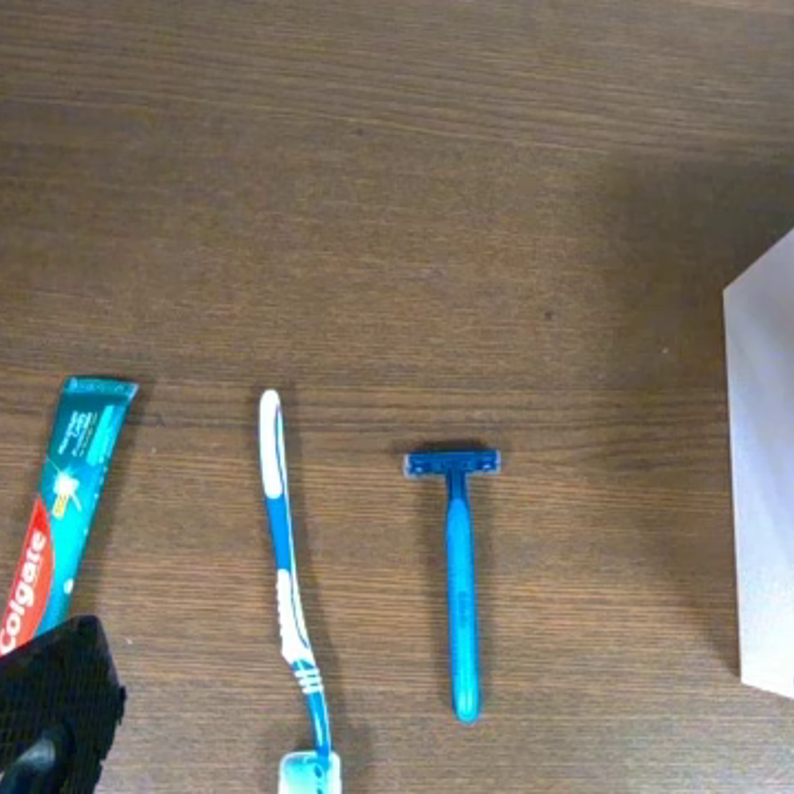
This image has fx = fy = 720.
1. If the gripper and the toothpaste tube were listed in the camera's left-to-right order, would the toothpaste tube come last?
No
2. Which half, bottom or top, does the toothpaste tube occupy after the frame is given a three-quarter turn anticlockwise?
Top
